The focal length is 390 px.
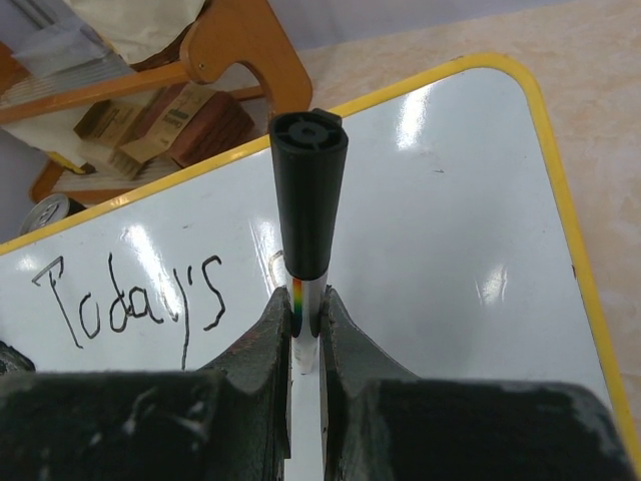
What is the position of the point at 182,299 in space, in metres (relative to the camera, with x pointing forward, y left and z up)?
(0.214, 0.075, -0.030)

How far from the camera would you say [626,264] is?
282 millimetres

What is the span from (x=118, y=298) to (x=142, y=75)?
0.263m

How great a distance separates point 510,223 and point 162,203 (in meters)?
0.170

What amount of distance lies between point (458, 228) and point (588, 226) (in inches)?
7.74

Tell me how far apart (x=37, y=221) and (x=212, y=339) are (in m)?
0.240

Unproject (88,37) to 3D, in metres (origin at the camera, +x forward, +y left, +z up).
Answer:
(0.453, 0.271, 0.241)

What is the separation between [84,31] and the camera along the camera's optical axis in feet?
1.471

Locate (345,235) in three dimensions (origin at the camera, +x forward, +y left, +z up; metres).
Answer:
(0.187, -0.012, 0.004)

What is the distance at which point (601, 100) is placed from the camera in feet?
1.158

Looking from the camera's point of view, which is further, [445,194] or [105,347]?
[105,347]

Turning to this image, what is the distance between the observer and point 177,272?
21.2 cm

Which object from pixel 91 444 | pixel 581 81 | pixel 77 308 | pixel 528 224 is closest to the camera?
pixel 91 444

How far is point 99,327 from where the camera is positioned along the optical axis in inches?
9.05

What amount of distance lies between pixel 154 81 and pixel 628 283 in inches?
16.90

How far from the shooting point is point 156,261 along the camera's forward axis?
21.3cm

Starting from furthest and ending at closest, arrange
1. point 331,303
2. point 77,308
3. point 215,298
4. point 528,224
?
point 77,308, point 215,298, point 528,224, point 331,303

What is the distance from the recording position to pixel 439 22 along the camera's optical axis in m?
0.492

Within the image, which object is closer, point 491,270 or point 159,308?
point 491,270

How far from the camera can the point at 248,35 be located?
40.0 cm

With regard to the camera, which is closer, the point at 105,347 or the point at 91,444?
the point at 91,444

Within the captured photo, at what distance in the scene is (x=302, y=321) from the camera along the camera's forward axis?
4.62 inches

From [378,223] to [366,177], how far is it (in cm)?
2.2
